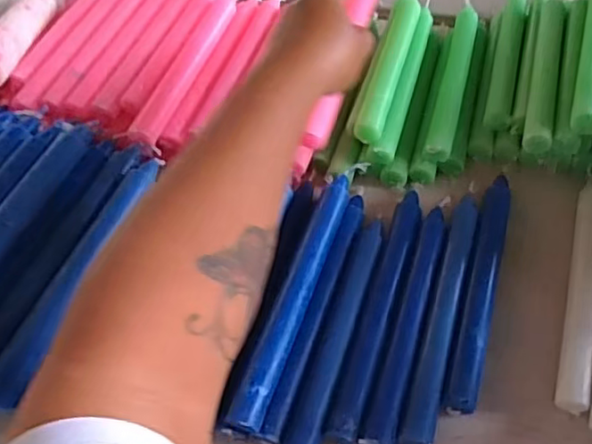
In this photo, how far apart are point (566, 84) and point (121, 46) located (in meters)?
0.41

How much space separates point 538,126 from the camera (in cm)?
44.4

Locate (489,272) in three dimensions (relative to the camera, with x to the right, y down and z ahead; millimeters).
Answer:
(147, 38, 430)

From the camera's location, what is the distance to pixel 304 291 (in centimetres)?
42.7

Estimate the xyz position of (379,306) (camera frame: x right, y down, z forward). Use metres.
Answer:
(0.063, 0.061, 0.429)

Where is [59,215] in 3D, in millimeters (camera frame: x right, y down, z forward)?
(-169, -5, 475)

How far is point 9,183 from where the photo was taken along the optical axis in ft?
1.58

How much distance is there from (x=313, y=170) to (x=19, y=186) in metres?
0.22

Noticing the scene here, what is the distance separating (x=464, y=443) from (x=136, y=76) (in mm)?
417

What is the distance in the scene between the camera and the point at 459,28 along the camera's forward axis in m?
0.57

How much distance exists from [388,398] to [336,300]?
0.272 ft

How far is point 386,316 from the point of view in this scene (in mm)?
423

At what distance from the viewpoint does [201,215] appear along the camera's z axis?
320 mm

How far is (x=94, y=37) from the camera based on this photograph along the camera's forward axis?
1.975 feet

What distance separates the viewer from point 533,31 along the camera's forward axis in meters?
0.55

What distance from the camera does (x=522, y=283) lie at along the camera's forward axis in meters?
0.44

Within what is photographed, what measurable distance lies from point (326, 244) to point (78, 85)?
0.915ft

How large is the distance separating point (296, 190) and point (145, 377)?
256 millimetres
